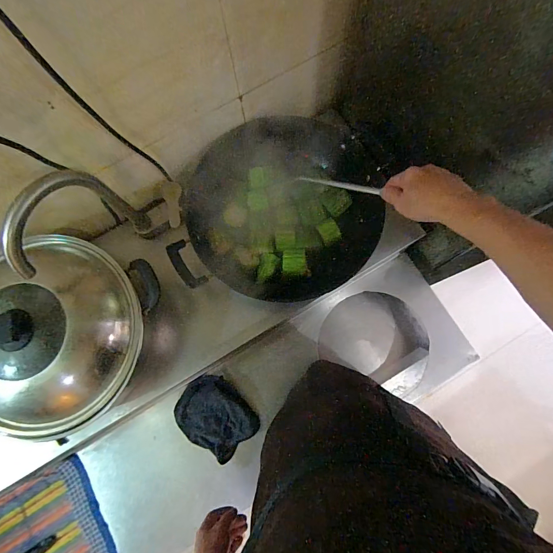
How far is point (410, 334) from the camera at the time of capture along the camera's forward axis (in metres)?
0.88

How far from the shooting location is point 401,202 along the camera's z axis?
453 mm

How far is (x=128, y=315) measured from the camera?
58.3 centimetres

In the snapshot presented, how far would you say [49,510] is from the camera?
0.72 metres

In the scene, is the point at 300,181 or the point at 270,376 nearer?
the point at 300,181

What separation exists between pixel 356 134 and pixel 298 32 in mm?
204

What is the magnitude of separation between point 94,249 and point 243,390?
1.426 ft

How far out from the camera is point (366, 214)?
0.68m

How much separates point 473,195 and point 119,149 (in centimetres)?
55.4

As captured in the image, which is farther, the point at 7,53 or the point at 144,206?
the point at 144,206

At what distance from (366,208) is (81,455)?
819mm

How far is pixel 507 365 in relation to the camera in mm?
1193

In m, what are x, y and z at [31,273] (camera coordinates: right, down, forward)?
(-0.367, -0.004, 0.499)

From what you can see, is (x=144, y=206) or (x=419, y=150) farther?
(x=144, y=206)

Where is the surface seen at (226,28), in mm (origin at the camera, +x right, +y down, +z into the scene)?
(-73, -363, 483)

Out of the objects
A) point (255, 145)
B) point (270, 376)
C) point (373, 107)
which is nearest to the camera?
point (373, 107)

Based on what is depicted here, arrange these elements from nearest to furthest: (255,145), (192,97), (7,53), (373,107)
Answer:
(7,53) < (192,97) < (373,107) < (255,145)

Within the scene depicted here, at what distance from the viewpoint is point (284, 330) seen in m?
0.80

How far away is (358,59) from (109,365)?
703mm

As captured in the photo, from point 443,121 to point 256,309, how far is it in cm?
47.4

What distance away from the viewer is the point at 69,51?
1.340 ft

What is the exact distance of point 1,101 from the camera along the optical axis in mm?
417

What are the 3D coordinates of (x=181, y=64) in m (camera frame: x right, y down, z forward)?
(-0.141, -0.315, 0.490)
